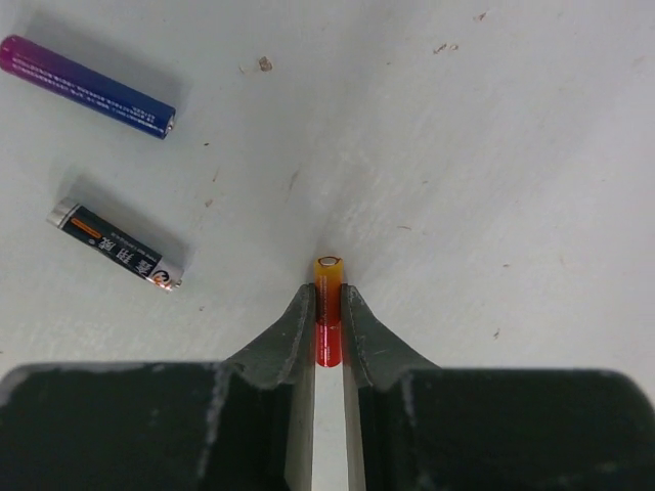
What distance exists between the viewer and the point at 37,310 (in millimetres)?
136

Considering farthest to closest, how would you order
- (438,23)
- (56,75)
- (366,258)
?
(366,258)
(438,23)
(56,75)

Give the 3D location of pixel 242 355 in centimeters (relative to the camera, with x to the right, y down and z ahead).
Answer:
(-1.9, 2.3, 8.5)

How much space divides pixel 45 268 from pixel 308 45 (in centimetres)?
11.2

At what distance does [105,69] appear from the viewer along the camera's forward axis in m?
0.11

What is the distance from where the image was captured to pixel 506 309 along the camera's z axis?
17.1 cm

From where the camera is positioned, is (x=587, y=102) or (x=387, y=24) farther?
(x=587, y=102)

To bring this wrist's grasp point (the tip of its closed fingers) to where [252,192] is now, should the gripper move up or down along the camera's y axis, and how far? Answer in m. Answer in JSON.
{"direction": "up", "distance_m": 0.035}

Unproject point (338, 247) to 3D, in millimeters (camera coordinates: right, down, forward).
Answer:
(2, 0, 147)

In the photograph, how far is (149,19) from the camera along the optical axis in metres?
0.11

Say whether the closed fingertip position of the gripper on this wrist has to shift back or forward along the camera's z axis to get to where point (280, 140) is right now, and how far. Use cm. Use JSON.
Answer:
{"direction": "back", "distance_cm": 2.0}

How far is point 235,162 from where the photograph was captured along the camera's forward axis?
0.13m

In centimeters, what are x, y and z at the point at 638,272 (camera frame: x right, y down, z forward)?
(13.7, 1.1, 17.7)

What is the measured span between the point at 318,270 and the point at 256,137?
0.05 meters

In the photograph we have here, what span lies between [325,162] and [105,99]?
6.7cm

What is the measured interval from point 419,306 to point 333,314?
1.54 inches

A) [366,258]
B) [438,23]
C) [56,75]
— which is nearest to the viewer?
[56,75]

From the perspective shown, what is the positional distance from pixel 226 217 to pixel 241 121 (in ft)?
0.10

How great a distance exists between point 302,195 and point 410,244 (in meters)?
0.05

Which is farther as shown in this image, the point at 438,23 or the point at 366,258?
the point at 366,258

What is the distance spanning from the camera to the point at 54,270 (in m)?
0.13

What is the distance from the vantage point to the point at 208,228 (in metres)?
0.14

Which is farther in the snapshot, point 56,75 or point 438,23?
point 438,23

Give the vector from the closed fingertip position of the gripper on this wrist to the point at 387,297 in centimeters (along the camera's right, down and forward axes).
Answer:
(2.3, 0.3, 0.9)

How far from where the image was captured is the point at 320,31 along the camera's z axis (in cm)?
12.0

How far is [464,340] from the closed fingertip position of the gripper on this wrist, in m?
0.07

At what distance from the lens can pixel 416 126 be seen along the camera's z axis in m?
0.14
